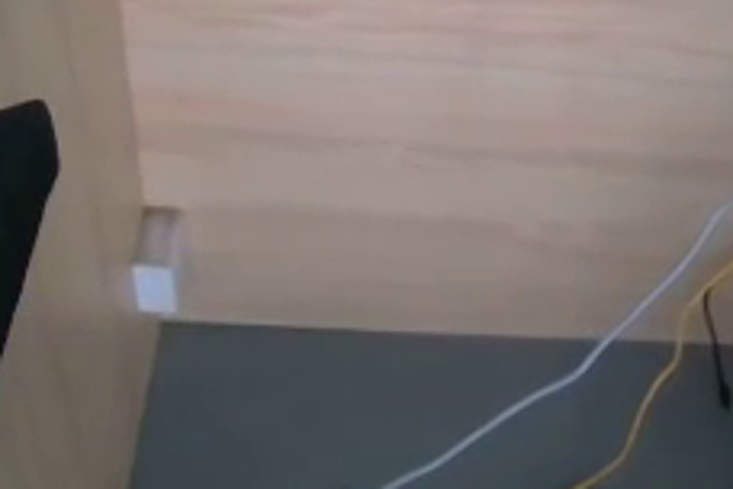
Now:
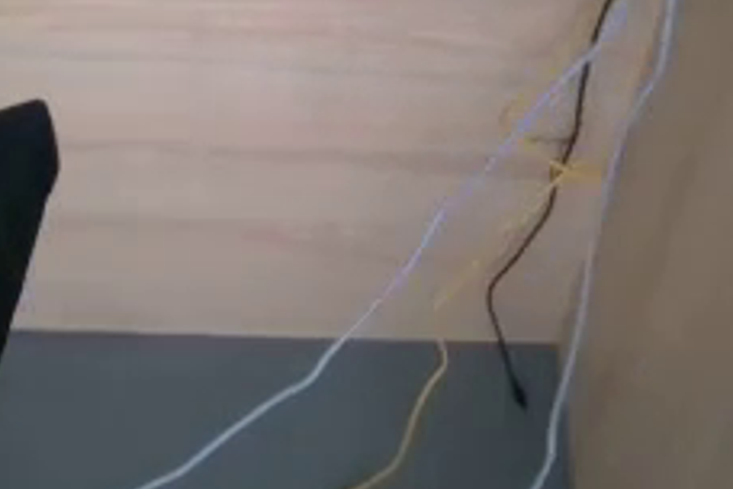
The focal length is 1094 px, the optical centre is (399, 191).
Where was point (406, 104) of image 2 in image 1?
[665, 107]
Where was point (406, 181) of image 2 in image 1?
[645, 183]
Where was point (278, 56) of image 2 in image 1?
[551, 58]
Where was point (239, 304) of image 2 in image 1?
[450, 302]
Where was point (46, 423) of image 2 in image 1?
[267, 419]
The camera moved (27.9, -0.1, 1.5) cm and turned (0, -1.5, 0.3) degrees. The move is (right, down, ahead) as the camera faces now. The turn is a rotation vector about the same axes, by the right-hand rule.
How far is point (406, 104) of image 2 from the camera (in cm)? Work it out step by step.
In image 1: (665, 107)
Lens distortion: small
With the camera's turn undone = (665, 107) rotated by (0, 1.5, -0.3) degrees = (695, 105)
Disparity in x = 695 - 406 = 289 px
Pixels from centre = 695 - 399 = 296 px
Depth = (focal length * move right - pixels from centre * move ahead) / disparity = (1094 * 27.9 - 296 * 1.5) / 289 = (30522.6 - 444) / 289 = 30078.6 / 289 = 104.1 cm
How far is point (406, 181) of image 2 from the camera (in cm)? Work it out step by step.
In image 1: (645, 183)
Lens distortion: small
With the camera's turn undone = (645, 183) rotated by (0, 1.5, -0.3) degrees = (675, 182)
Disparity in x = 675 - 406 = 269 px
Pixels from centre = 675 - 399 = 276 px
Depth = (focal length * move right - pixels from centre * move ahead) / disparity = (1094 * 27.9 - 276 * 1.5) / 269 = (30522.6 - 414) / 269 = 30108.6 / 269 = 111.9 cm
